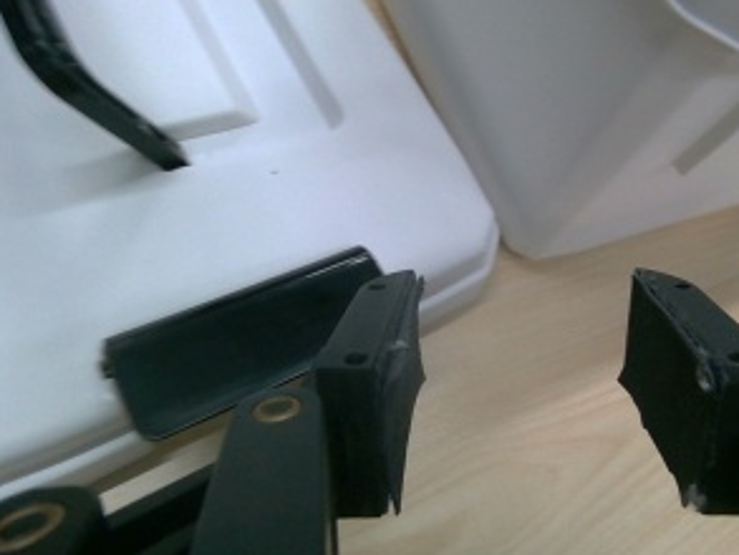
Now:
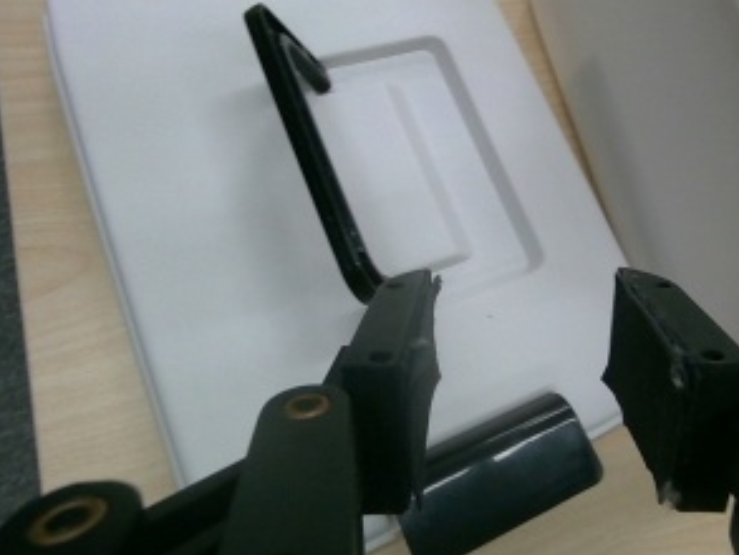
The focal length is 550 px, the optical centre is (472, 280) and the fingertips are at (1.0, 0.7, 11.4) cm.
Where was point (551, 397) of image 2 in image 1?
[350, 251]
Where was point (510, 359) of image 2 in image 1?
[300, 216]
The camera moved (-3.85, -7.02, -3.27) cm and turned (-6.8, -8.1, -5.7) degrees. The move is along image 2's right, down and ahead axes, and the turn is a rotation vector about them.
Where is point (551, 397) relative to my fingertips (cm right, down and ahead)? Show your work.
In image 1: (350, 251)
Lens distortion: small
With the camera's turn undone = (350, 251) rotated by (6.8, 8.1, 5.7) degrees = (435, 178)
Disparity in y = 178 - 397 = -219 px
Pixels from centre = 178 - 280 = -102 px
Depth = (focal length * move down - pixels from centre * move ahead) / disparity = (550 * (-7.02) - (-102) * (-3.27)) / (-219) = (-3861 - 333.54) / (-219) = -4194.54 / (-219) = 19.2 cm
Right of the camera = (x - centre x) * depth / focal length = (551 - 472) * 19.2 / 550 = 2.8 cm
Down from the camera = (y - centre y) * depth / focal length = (397 - 280) * 19.2 / 550 = 4.1 cm
From the fingertips = (right, down, depth) - fingertips = (2.8, 4.1, 19.2) - (1.0, 0.7, 11.4) = (1.8, 3.4, 7.8) cm
Between the fingers? no
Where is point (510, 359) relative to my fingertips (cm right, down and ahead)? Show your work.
In image 1: (300, 216)
Lens distortion: small
With the camera's turn undone = (300, 216) rotated by (6.8, 8.1, 5.7) degrees = (390, 139)
Disparity in y = 139 - 359 = -220 px
Pixels from centre = 139 - 280 = -141 px
Depth = (focal length * move down - pixels from centre * move ahead) / disparity = (550 * (-7.02) - (-141) * (-3.27)) / (-220) = (-3861 - 461.07) / (-220) = -4322.07 / (-220) = 19.6 cm
Right of the camera = (x - centre x) * depth / focal length = (510 - 472) * 19.6 / 550 = 1.4 cm
Down from the camera = (y - centre y) * depth / focal length = (359 - 280) * 19.6 / 550 = 2.8 cm
From the fingertips = (right, down, depth) - fingertips = (1.4, 2.8, 19.6) - (1.0, 0.7, 11.4) = (0.4, 2.1, 8.2) cm
Between the fingers? no
